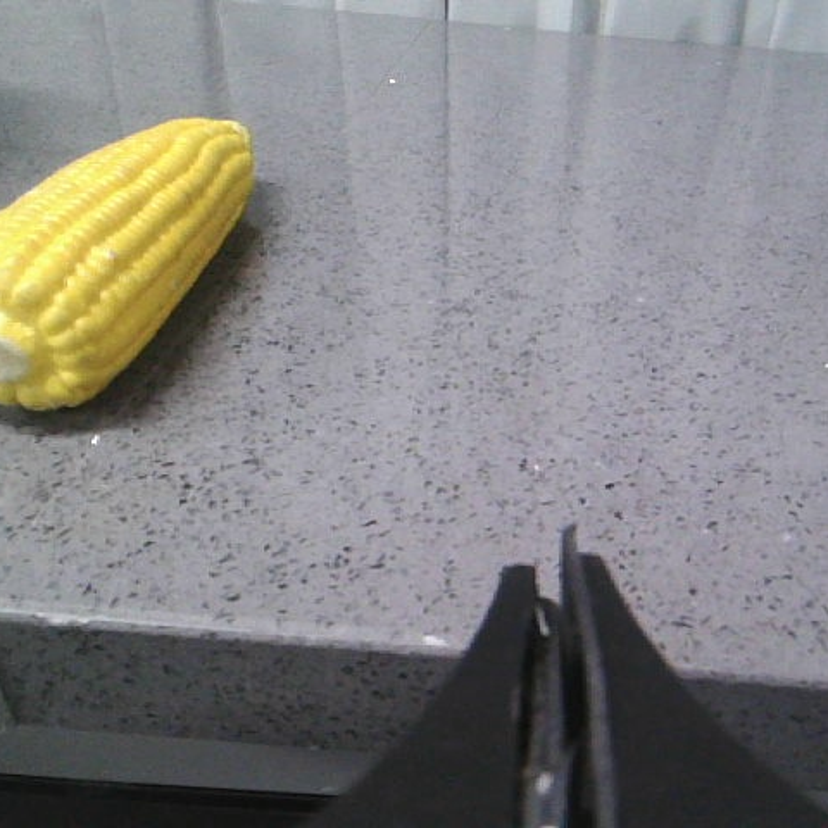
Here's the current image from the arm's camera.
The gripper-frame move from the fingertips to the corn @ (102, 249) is 12 cm left, 3 cm up and 13 cm forward.
